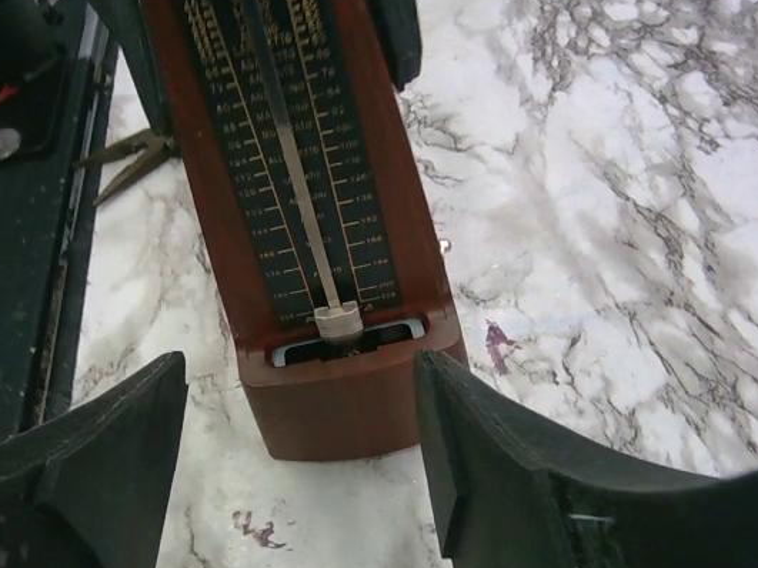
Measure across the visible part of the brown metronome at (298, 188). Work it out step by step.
True size ~ 5.9 cm
Edge pixels: (199, 216), (413, 158)
Apparent size = sqrt((413 - 199)**2 + (216 - 158)**2) = 222 px
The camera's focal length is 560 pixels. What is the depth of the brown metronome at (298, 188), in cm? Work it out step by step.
Distance from the camera = focal length * true size / apparent size = 560 * 5.9 / 222 = 14.9 cm
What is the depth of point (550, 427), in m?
0.091
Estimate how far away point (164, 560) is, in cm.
23.0
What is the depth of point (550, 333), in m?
0.259
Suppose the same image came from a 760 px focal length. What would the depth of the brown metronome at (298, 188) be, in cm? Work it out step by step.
Distance from the camera = focal length * true size / apparent size = 760 * 5.9 / 222 = 20.2 cm
